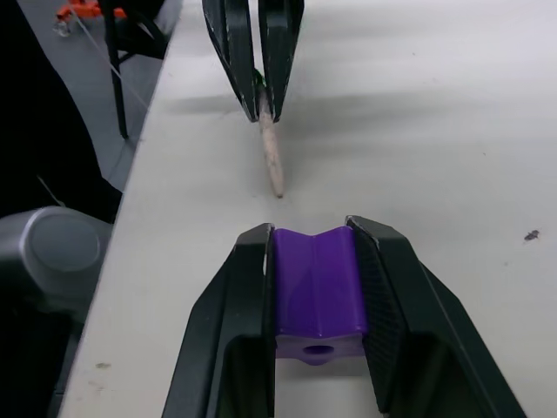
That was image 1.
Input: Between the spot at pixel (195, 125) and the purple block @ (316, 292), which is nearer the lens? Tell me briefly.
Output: The purple block @ (316, 292) is in front.
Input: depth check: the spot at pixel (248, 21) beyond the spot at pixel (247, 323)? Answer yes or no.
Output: yes
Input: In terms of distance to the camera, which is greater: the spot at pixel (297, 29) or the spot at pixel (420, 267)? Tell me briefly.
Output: The spot at pixel (297, 29) is the more distant one.
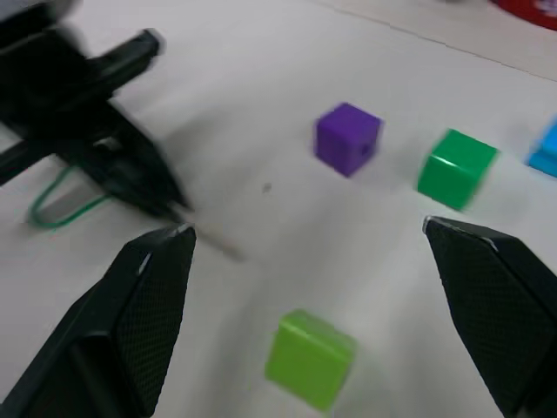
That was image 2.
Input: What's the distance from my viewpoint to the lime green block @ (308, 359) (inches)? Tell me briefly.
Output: I'd estimate 4.9 inches.
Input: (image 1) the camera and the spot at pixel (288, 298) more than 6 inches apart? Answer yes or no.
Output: no
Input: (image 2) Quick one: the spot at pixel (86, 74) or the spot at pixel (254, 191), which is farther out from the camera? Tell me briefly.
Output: The spot at pixel (254, 191) is further.
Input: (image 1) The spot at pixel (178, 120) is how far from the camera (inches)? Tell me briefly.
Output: About 7.6 inches from the camera.
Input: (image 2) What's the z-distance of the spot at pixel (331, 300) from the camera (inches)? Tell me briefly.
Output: I'd estimate 6.2 inches.
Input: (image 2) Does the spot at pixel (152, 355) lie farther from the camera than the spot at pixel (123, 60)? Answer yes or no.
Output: no
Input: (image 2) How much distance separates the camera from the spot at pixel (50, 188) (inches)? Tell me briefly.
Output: 8.2 inches.
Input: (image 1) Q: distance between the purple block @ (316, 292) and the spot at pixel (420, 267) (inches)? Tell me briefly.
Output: Roughly 1.0 inches in a straight line.
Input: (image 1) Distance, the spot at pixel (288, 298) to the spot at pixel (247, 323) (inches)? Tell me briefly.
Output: Around 0.7 inches, point to point.
